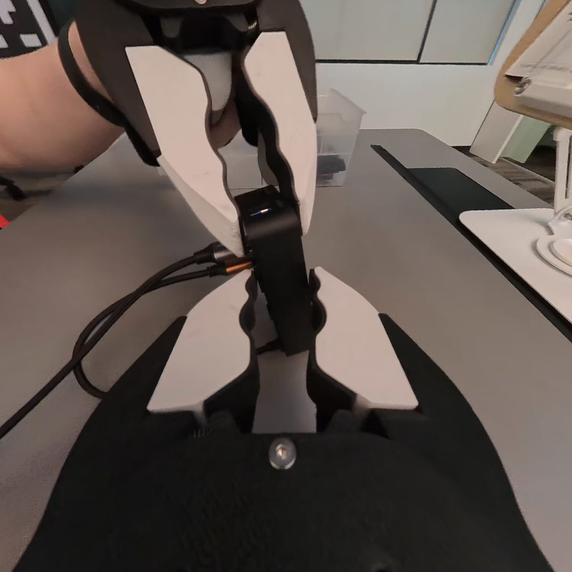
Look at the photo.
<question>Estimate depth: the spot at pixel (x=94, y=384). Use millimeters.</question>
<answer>It's 169 mm away.</answer>
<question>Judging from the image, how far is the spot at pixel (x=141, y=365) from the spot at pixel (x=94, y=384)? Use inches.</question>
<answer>Approximately 5.4 in.</answer>
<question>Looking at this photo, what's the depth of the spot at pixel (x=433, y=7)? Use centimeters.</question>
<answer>The camera is 204.4 cm from the spot at pixel (x=433, y=7).</answer>
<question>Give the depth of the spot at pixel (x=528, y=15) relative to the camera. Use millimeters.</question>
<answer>Roughly 2086 mm from the viewpoint.</answer>
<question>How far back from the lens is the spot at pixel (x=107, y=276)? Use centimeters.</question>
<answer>Close to 24.3 cm.</answer>
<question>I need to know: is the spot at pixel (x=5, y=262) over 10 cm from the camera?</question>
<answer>Yes</answer>
